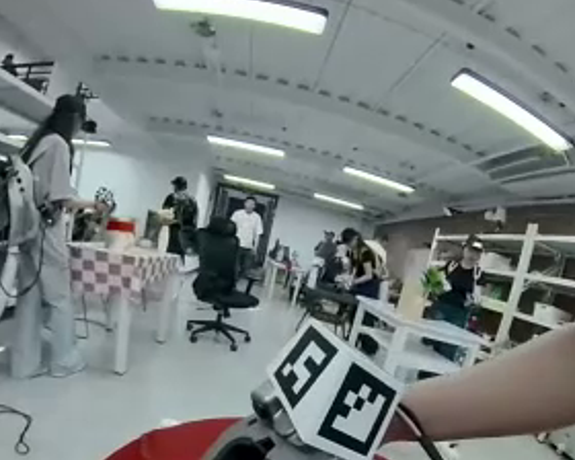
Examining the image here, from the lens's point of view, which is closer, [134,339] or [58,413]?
[58,413]

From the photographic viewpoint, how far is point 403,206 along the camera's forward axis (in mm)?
5566

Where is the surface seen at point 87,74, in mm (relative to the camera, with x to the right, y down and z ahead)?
(-2301, -2006, 3382)

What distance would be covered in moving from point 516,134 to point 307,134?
2838mm

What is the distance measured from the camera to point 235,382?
75.07 inches

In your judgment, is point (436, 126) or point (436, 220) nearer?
point (436, 126)

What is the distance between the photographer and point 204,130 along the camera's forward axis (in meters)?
5.205

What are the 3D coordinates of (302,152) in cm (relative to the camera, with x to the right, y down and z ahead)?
(25.9, -131.1, 543.8)

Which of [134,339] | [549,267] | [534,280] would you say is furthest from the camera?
[549,267]

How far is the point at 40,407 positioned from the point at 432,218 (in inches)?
232.48

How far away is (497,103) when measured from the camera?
85.67 inches

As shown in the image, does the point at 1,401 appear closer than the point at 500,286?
Yes

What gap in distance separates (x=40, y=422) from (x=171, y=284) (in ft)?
4.720

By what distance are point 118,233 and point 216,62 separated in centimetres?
207.7

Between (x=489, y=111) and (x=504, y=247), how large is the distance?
1.700m

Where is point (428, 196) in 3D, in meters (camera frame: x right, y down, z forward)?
(2.454, -0.684, 5.406)

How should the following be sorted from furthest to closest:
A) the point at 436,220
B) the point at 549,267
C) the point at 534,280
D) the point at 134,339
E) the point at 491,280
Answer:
the point at 436,220 → the point at 491,280 → the point at 549,267 → the point at 534,280 → the point at 134,339

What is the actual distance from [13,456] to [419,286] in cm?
202.6

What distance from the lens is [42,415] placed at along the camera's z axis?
0.995 m

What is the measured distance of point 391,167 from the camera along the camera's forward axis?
5.255 m

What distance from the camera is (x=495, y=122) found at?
9.975 ft

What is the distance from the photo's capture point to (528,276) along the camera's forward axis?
2.761 meters

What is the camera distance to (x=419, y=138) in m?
3.781
